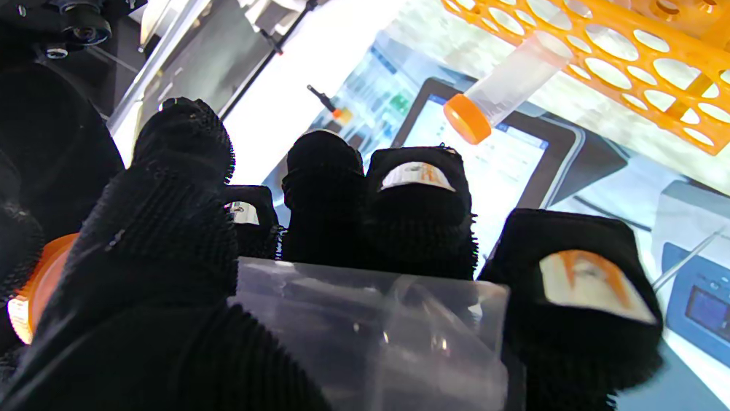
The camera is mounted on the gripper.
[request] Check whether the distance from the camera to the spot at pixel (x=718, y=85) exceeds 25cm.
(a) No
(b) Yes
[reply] a
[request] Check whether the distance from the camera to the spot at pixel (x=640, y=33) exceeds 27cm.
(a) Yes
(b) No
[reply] b
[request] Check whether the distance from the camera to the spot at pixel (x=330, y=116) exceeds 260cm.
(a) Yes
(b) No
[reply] b
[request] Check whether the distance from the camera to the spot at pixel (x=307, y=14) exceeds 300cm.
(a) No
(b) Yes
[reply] a
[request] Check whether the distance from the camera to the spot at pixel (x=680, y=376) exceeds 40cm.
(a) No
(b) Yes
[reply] b
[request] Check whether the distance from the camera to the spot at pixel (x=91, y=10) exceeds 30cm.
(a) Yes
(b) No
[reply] b
